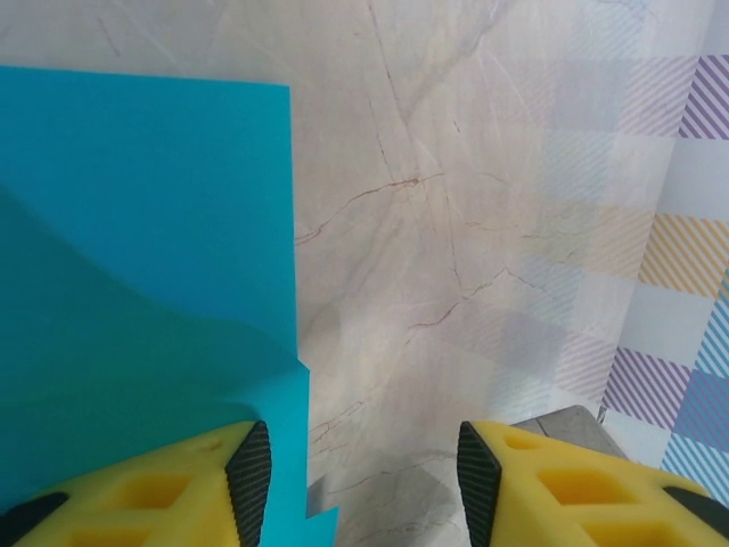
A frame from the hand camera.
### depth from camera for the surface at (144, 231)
6.6 cm.

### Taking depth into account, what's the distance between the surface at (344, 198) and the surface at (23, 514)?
7.6 cm.

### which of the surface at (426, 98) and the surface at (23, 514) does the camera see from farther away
The surface at (426, 98).

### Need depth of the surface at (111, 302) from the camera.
6.5 cm.

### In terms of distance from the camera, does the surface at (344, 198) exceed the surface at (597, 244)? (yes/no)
No.

